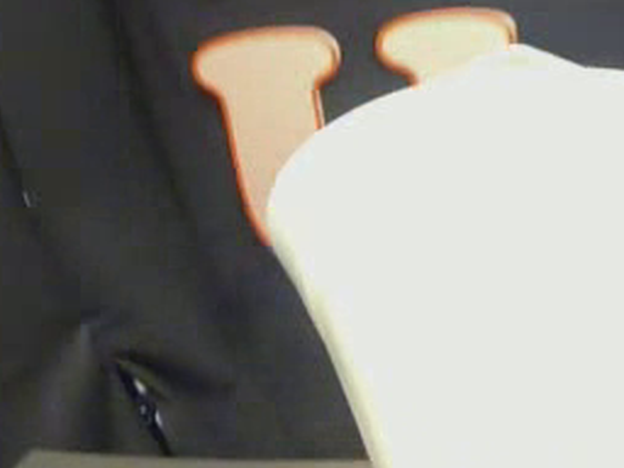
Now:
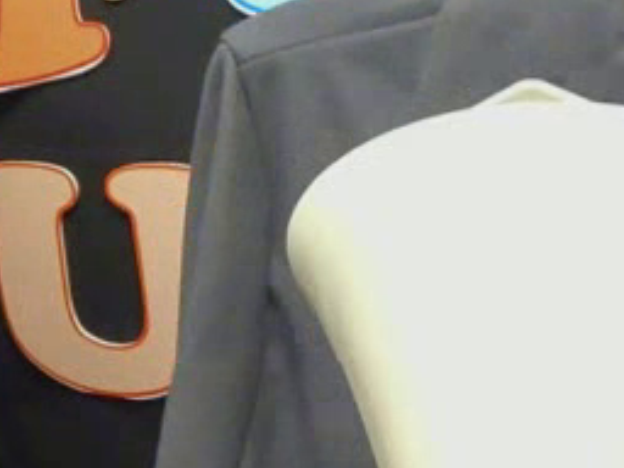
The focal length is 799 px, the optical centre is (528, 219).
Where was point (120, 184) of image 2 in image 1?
[397, 40]
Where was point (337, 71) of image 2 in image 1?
out of view
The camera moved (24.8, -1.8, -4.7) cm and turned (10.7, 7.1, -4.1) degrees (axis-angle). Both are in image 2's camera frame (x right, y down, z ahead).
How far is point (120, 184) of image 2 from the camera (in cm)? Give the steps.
Match in image 1: (397, 40)
Lens distortion: too large to triangulate
Depth by eye ≈ 85.2 cm
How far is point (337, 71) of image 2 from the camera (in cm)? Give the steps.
Match in image 1: out of view, so can't triangulate
Depth by eye ≈ 26.0 cm
